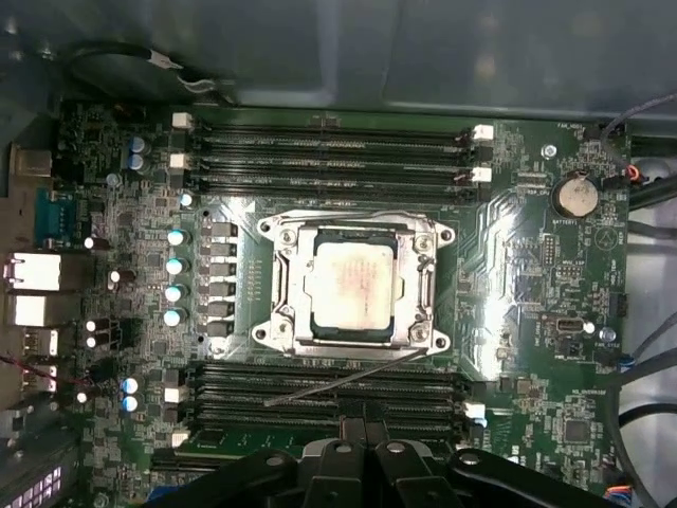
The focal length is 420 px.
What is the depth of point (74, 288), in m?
0.209
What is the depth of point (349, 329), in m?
0.216
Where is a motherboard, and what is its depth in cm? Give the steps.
Location: (278, 253)
Edge pixels: (83, 305), (625, 311)
Span in pixels = √((625 − 83)² + (311 − 305)²) = 542 px
Real span ≈ 28.7 cm
Distance = focal length × real span ÷ span in pixels = 420 × 28.7 ÷ 542 = 22.2 cm
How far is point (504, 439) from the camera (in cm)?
22.1
